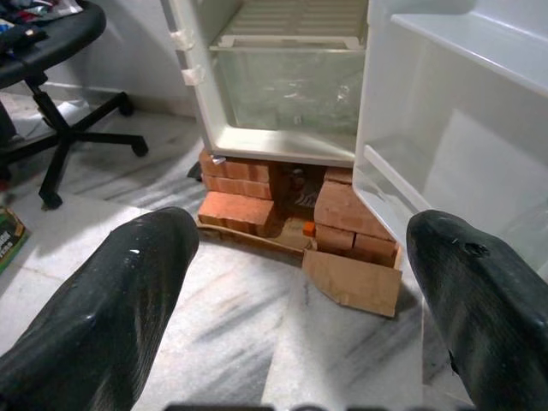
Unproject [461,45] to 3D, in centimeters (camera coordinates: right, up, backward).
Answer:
(20.8, 17.6, -38.1)

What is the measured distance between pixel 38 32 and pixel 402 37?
3.165 ft

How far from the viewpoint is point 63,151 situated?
1.247m

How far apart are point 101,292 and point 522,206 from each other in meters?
0.499

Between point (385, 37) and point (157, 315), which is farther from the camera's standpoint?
point (385, 37)

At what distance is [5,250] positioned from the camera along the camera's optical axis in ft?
3.329

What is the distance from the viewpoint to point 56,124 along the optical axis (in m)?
1.261

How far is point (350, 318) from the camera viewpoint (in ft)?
2.747

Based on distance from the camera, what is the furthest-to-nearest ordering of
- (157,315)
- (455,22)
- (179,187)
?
(179,187), (455,22), (157,315)

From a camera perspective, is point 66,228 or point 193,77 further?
point 66,228

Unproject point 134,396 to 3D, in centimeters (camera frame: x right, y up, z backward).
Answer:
(-2.8, -3.8, -6.7)

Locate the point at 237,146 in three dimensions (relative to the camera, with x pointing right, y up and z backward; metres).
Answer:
(-0.099, 0.147, -0.898)

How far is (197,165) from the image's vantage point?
1.242 m

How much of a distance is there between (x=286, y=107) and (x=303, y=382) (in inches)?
25.63

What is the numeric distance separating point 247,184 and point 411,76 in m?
0.558

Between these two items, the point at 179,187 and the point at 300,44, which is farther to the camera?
the point at 179,187

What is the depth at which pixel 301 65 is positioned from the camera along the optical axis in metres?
0.777

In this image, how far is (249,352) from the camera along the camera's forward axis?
80.2 centimetres

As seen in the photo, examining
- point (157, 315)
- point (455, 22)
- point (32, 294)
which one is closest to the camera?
point (157, 315)

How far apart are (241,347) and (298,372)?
14.3 centimetres

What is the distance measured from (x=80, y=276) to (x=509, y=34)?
18.63 inches

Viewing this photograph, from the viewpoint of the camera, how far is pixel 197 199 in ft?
3.726

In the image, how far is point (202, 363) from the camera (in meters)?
0.793
